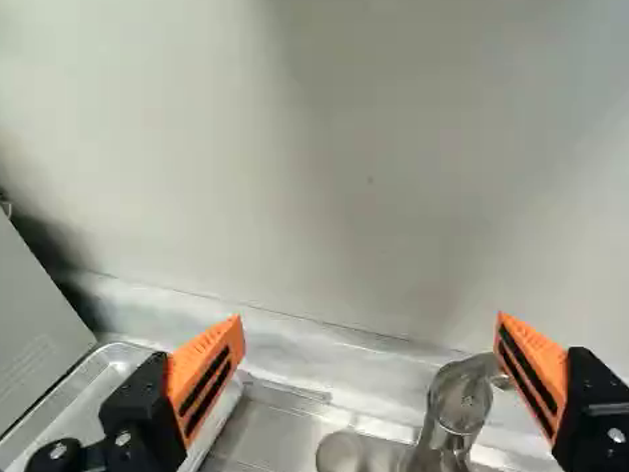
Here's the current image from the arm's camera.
From where the picture was taken, the point at x=205, y=411 is about 149 millimeters away.
From where the picture was taken, the point at x=591, y=263 is about 242 millimeters away.
From where the picture was taken, the point at x=87, y=112 is about 358 millimeters away.
From where the picture was taken, the point at x=123, y=300 is about 498 millimeters away.
